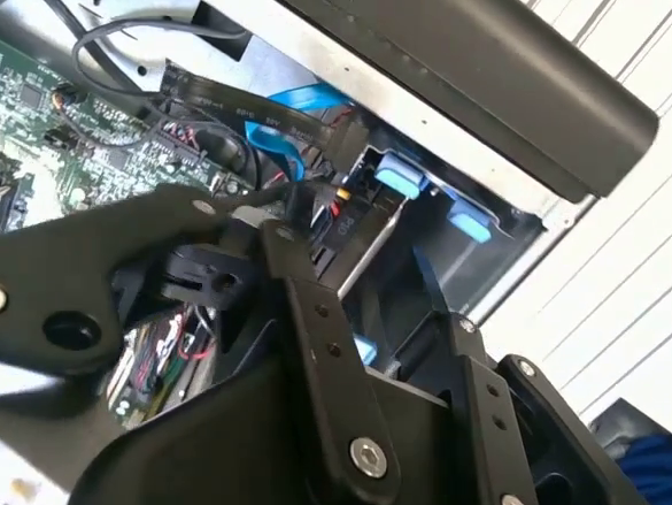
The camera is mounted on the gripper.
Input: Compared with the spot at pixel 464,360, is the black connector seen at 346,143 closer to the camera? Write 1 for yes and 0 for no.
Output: 0
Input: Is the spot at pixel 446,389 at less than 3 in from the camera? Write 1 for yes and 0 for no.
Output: 0
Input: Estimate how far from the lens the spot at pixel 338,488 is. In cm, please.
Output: Roughly 6.0 cm.
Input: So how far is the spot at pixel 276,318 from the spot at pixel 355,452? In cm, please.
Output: Best guess: 3.6 cm.
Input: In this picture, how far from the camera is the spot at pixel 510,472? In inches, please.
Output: Somewhere near 3.0 in.
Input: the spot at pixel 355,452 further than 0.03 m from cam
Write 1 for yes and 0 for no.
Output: 1
